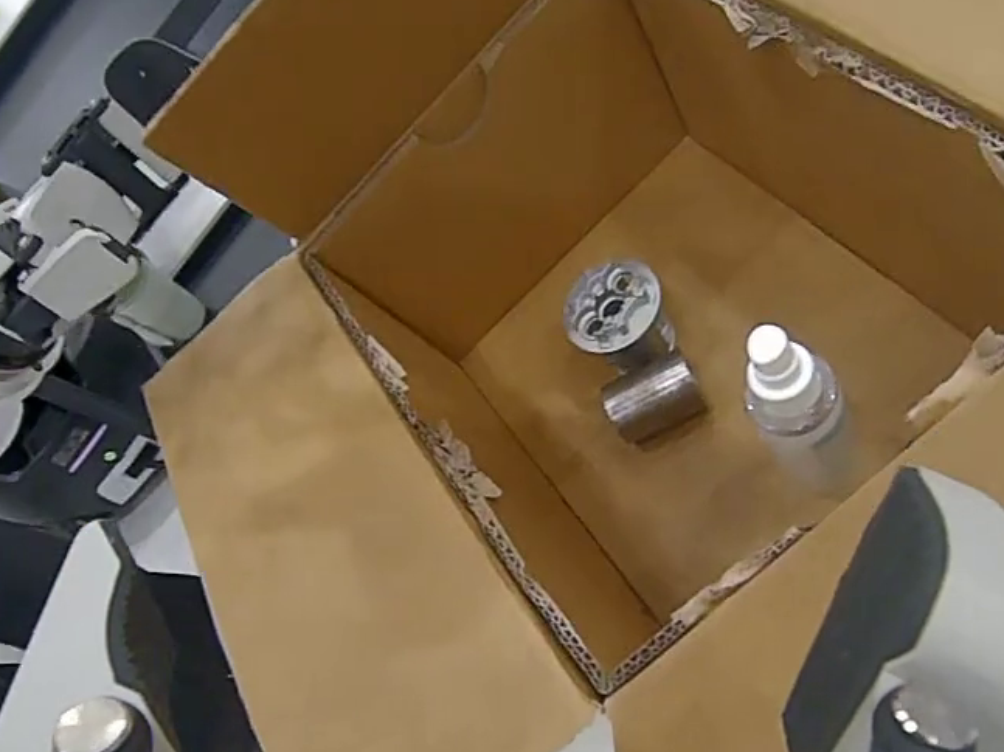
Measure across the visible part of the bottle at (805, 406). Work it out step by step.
Real span ≈ 4.0 cm
Opposite edges: (758, 426), (840, 393)
Span in pixels = √((840 − 758)² + (426 − 393)²) = 88 px
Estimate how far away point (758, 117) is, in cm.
38.3
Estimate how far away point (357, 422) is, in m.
0.35
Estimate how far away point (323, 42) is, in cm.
33.4
